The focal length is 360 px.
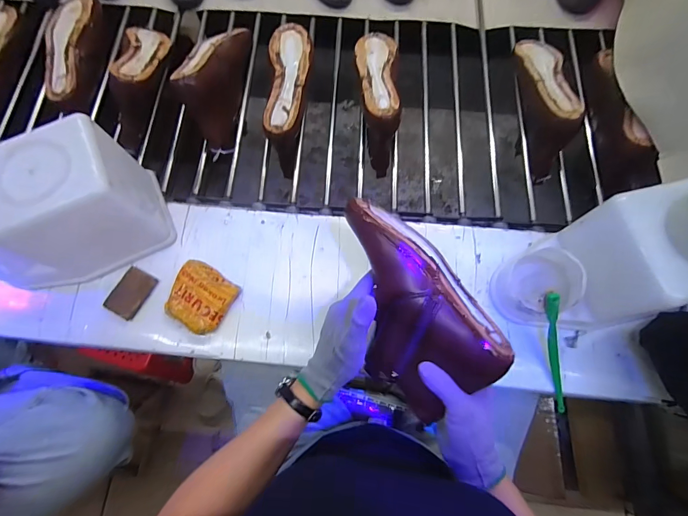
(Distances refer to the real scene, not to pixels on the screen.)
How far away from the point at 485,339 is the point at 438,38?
0.650 m

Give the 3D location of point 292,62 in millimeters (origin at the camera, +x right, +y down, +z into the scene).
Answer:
(-91, -344, 627)

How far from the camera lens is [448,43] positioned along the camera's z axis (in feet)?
2.364

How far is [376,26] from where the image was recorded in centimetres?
74.0

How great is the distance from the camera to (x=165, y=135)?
0.672 metres

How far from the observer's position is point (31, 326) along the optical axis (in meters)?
0.530

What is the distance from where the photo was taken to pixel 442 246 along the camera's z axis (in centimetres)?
54.7

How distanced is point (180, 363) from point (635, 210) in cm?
123.0

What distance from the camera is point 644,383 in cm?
47.4

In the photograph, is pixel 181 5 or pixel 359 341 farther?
pixel 181 5

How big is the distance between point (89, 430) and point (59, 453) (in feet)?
0.154

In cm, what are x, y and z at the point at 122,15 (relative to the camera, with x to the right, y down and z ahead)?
(-47.3, -51.8, 76.1)

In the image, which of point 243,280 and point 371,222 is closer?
point 371,222

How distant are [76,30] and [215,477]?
0.810 metres

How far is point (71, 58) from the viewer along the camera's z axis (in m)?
0.662

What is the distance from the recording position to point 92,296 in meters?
0.537

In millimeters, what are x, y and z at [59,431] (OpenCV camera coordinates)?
(-417, 254, 522)

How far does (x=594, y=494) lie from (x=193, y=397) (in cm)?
118.9

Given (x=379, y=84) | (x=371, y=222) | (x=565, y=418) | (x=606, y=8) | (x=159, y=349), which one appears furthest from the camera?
(x=565, y=418)

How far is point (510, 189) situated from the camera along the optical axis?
30.00 inches

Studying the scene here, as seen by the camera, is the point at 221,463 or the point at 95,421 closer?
the point at 221,463

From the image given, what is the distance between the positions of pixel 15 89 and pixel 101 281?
0.508 m

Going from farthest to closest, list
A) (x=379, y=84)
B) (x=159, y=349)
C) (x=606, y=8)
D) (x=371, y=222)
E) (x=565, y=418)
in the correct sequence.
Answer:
1. (x=565, y=418)
2. (x=606, y=8)
3. (x=379, y=84)
4. (x=159, y=349)
5. (x=371, y=222)
